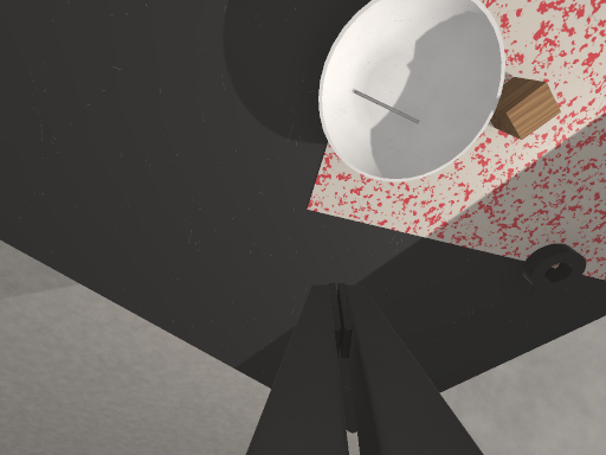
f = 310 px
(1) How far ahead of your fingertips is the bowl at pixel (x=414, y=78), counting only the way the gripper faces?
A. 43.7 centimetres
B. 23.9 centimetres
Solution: B
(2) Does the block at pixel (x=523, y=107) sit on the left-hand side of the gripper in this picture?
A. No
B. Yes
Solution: A
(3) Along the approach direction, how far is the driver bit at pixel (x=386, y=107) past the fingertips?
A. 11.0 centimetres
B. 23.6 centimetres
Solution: B
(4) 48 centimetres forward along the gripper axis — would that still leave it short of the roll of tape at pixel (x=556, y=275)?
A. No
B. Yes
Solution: A
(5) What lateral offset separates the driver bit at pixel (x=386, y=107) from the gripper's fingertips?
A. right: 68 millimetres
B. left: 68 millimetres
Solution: A
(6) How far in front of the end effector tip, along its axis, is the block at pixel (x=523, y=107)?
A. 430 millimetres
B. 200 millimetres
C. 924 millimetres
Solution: B
